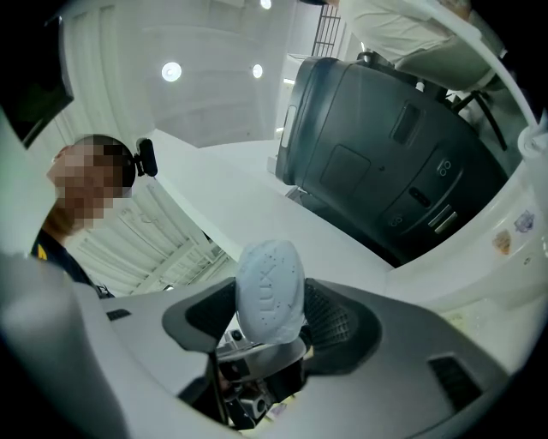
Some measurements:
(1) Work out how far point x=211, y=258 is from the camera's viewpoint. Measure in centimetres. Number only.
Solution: 336.6
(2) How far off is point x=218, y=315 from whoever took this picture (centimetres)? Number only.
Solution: 6.8
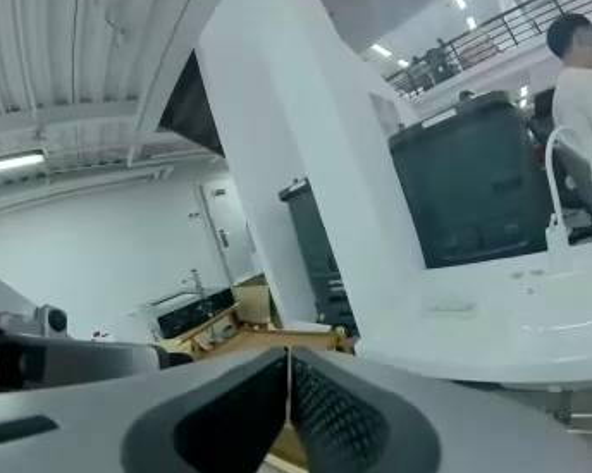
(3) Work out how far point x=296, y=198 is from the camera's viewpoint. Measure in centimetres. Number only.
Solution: 154.1
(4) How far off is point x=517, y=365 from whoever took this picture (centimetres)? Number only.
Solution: 33.3
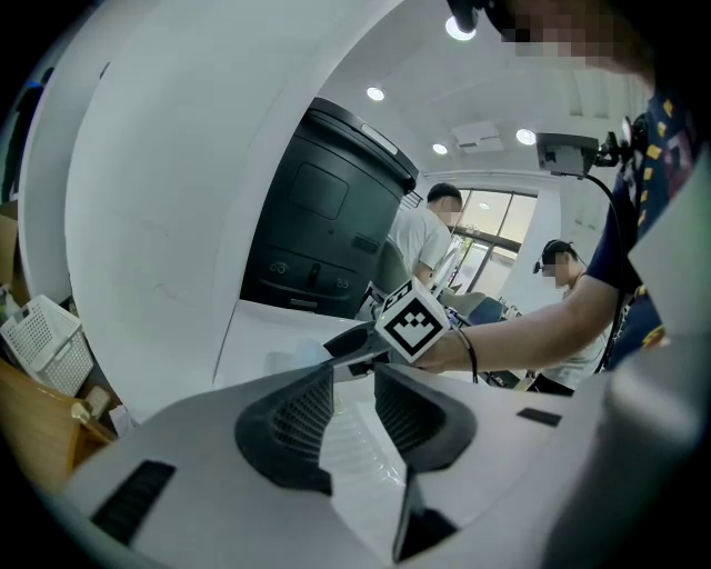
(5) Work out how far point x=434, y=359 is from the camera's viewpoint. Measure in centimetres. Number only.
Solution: 21.3
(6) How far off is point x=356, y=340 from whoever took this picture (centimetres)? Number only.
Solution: 28.1
